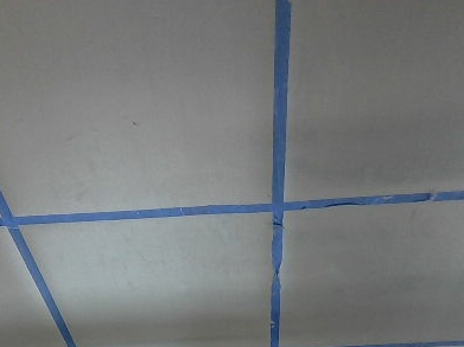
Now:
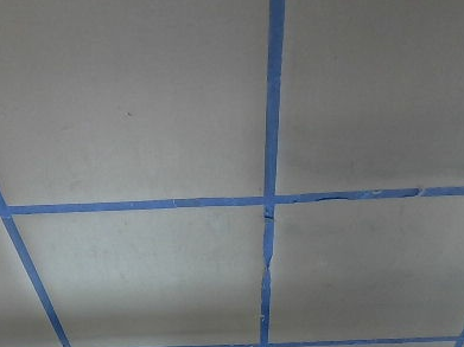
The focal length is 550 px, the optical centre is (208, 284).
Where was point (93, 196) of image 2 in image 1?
[99, 205]
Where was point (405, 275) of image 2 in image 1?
[417, 280]
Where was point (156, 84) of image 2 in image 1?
[161, 93]
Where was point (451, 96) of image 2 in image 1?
[463, 99]
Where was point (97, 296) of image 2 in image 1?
[106, 305]
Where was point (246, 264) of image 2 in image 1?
[255, 271]
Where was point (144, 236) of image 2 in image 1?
[151, 244]
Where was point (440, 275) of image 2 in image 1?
[454, 279]
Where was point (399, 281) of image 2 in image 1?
[411, 286]
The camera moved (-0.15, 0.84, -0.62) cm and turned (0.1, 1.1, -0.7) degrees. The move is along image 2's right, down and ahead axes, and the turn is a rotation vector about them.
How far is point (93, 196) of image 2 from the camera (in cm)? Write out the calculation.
Match in image 1: (99, 205)
Lens distortion: small
With the camera's turn undone = (99, 205) rotated by (-0.1, -1.1, 0.7) degrees = (89, 204)
Parallax in y = 204 − 196 = 8 px, too small to triangulate
Depth by eye ≈ 48.6 cm
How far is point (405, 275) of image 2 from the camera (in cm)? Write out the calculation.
Match in image 1: (417, 280)
Lens distortion: small
With the camera's turn undone = (417, 280) rotated by (-0.1, -1.1, 0.7) degrees = (405, 283)
Parallax in y = 283 − 275 = 8 px, too small to triangulate
Depth by eye ≈ 57.2 cm
